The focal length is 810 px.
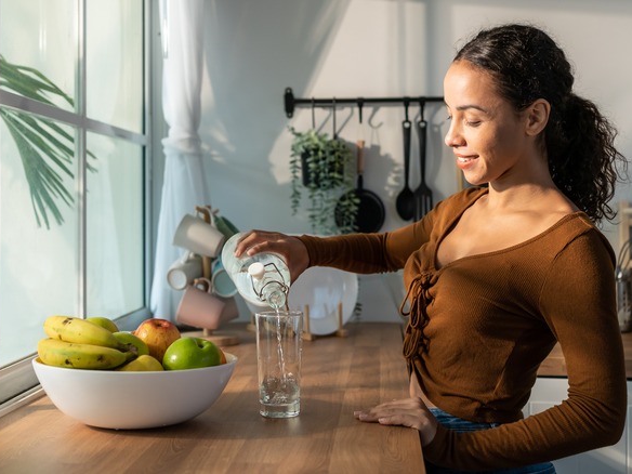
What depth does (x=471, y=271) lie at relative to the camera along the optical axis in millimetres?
1263

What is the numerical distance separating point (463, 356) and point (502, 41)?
1.63 feet

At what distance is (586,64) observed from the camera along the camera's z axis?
2635 mm

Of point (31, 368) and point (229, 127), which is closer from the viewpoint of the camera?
point (31, 368)

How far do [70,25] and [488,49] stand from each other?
1.17m

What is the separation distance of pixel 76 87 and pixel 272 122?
2.65ft

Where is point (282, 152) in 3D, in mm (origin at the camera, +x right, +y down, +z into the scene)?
(-111, -285, 2722)

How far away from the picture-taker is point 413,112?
2.69m

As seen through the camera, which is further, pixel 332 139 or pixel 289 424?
pixel 332 139

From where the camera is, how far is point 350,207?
2622mm

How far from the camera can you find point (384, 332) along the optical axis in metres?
2.46

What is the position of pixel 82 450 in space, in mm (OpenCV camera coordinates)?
(-330, 302, 1148)

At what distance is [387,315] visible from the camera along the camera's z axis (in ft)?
8.90

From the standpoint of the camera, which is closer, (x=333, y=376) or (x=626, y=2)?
(x=333, y=376)

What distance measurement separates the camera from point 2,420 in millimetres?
1370

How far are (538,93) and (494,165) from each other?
0.42 ft

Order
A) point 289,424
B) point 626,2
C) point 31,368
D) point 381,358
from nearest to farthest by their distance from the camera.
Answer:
point 289,424 → point 31,368 → point 381,358 → point 626,2

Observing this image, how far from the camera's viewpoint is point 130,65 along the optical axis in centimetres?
254

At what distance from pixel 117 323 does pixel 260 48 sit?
1.04 metres

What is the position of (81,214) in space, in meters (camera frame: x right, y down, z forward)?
(-0.59, -0.06, 2.05)

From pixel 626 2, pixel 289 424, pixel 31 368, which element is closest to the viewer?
pixel 289 424

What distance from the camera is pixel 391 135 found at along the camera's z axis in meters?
2.70

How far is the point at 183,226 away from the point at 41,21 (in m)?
0.67
